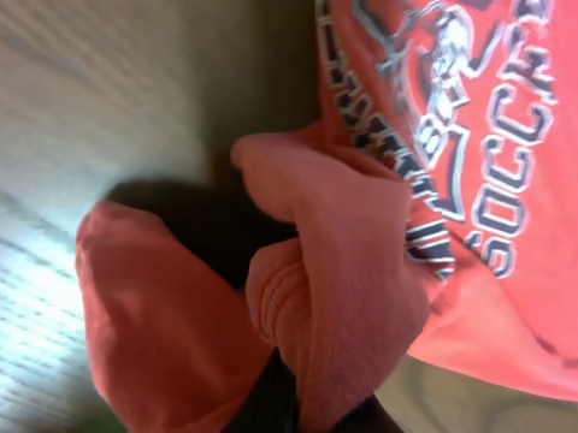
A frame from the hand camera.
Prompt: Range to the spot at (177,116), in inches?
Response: 8.1 inches

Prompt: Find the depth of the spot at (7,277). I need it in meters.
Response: 0.197 meters

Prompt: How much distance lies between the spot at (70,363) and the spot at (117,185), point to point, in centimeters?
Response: 9.8 centimeters

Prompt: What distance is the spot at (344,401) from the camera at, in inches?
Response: 2.4 inches

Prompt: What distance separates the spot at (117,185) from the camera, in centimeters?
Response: 20.3 centimeters

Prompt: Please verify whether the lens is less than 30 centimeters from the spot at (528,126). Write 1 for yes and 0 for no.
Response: 1

